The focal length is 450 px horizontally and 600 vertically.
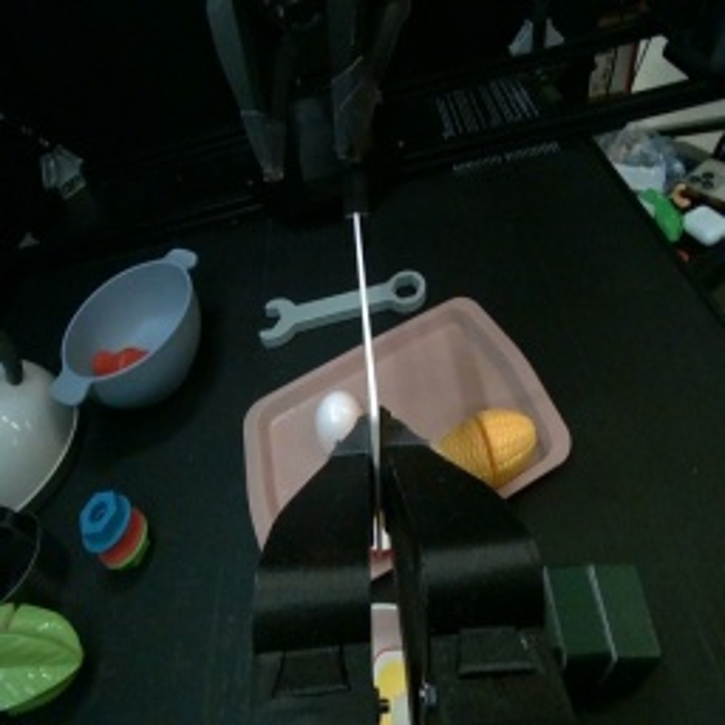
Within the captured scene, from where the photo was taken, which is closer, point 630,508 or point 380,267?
point 630,508

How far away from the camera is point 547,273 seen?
0.432m

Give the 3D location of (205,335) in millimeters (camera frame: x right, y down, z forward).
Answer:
(-164, -23, 459)

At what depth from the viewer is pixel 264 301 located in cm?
47.2

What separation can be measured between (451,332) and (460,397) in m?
0.058

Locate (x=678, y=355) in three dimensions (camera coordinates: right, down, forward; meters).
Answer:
(0.255, -0.006, 0.356)

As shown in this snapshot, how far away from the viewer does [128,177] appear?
675mm

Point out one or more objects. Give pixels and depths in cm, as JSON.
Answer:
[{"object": "pink tray", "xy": [505, 361], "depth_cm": 36.9}, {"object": "ringed stacking toy", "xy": [109, 533], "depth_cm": 30.7}, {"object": "light blue bowl", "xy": [126, 318], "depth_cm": 44.3}, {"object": "grey wrench", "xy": [335, 301], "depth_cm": 44.4}, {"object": "small white ball", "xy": [346, 414], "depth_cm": 34.1}]

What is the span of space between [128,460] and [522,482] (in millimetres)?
325

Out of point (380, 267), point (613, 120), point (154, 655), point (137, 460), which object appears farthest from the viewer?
point (613, 120)

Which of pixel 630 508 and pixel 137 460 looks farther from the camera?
pixel 137 460

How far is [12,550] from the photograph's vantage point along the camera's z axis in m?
0.316

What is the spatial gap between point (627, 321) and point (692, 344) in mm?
49

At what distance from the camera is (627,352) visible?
0.366 meters

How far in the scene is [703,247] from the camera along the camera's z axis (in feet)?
2.355

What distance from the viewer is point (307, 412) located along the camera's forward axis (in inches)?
15.03

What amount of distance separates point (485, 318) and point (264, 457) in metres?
0.211

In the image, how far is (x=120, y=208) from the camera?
2.100 feet
